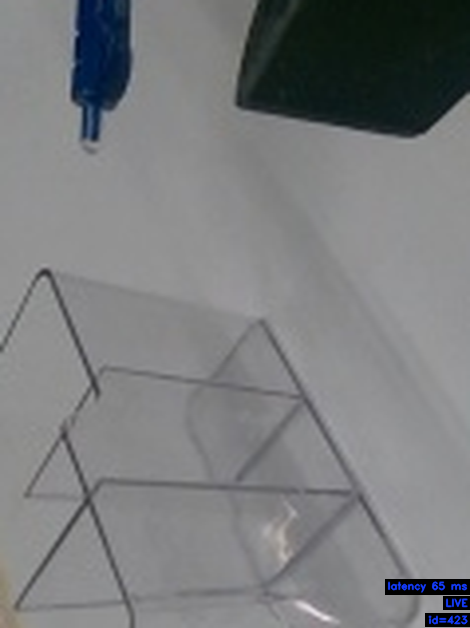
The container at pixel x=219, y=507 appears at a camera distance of 8.8 inches.
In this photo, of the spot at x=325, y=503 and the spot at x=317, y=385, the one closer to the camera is the spot at x=325, y=503.
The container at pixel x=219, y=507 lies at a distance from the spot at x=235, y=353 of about 3.0 inches.
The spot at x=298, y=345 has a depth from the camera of 11.9 inches.
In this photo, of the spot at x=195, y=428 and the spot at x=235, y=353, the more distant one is the spot at x=235, y=353.
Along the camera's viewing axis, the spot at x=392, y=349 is 10.6 inches out.
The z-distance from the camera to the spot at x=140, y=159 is 15.7 inches.
